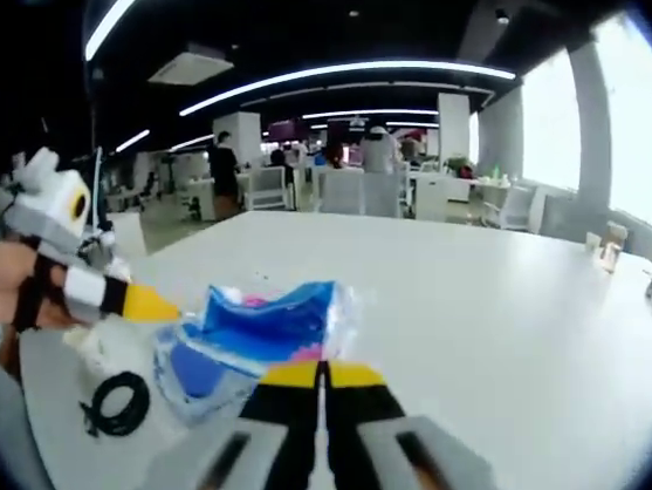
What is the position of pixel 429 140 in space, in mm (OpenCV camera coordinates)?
(2401, -2445, 4978)

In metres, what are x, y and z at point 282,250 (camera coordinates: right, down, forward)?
(-0.122, 0.015, 0.683)

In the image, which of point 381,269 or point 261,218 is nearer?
point 381,269

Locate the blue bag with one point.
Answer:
[267,325]

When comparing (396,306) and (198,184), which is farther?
(198,184)

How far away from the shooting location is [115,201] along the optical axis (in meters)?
3.985

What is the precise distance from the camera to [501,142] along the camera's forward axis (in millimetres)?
3526

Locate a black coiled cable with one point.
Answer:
[115,403]

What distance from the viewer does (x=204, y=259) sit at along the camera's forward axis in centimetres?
64.6

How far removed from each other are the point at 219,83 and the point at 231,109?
61.26 inches

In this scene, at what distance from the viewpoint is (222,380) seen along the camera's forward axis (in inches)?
9.88

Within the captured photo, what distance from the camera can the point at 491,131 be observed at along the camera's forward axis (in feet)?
12.887

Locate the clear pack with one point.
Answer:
(198,371)

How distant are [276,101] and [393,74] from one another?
288.6 centimetres

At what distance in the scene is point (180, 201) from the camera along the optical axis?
4452 millimetres

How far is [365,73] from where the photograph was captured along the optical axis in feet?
12.617

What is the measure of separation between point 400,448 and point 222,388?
27.0 cm

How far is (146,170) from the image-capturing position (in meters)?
4.542

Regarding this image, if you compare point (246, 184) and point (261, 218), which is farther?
point (246, 184)

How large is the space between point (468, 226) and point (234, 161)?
10.555 ft
